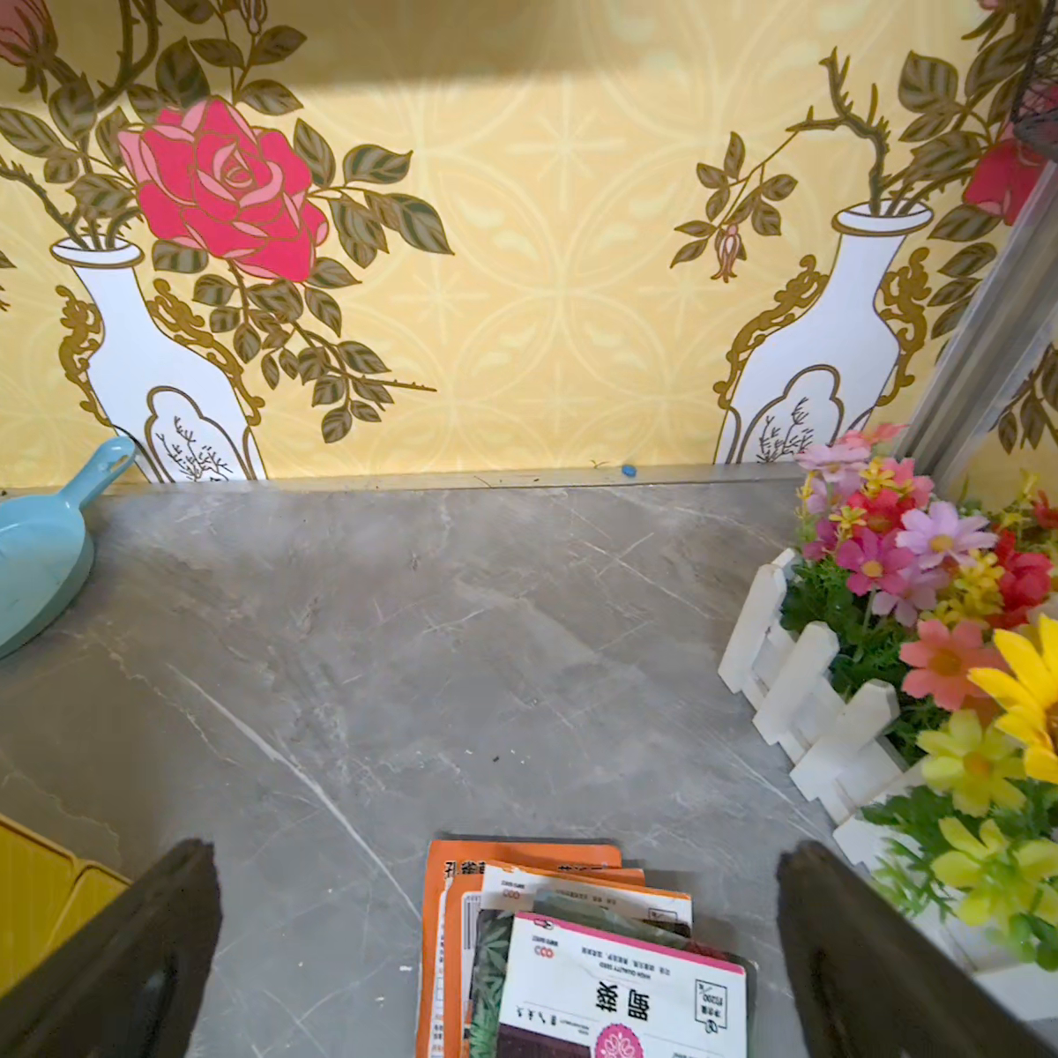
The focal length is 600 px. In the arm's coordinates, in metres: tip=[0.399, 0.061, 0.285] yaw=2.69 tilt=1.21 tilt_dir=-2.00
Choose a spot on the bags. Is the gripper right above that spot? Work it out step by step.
Bags: pixel (585, 953)
Spot straight below the gripper: (515, 1034)
Offset right in the image ≈ 0.036 m
Offset up in the image ≈ 0.031 m
Image right, in the arm's axes = (cos(yaw), sin(yaw)) = (cos(2.69), sin(2.69)) = (-0.900, 0.436)
Image up, in the arm's axes = (-sin(yaw), cos(yaw)) = (-0.436, -0.900)
Move = offset right × image right + offset up × image up = 0.036 × (-0.900, 0.436) + 0.031 × (-0.436, -0.900) = (-0.046, -0.012) m
Goal = tip + move = (0.399, 0.061) + (-0.046, -0.012) = (0.353, 0.049) m
Distance to move = √((-0.046)² + (-0.012)²) = 0.048 m
Lined up (within 0.02 m)? 0.048 ≥ 0.02, so no
